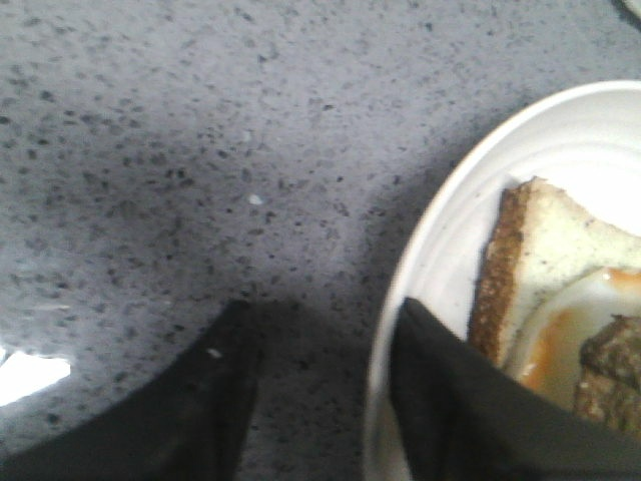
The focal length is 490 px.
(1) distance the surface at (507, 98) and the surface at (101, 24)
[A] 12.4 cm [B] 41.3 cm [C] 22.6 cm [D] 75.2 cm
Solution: A
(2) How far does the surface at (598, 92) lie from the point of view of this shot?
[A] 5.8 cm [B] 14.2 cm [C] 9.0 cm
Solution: B
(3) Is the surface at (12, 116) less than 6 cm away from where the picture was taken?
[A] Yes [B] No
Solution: B
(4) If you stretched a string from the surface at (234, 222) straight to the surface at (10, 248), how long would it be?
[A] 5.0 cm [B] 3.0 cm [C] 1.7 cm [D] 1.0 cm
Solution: A
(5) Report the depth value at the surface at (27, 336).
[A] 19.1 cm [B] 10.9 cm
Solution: B
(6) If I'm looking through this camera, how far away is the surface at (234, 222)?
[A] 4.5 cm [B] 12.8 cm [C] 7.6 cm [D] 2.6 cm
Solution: B
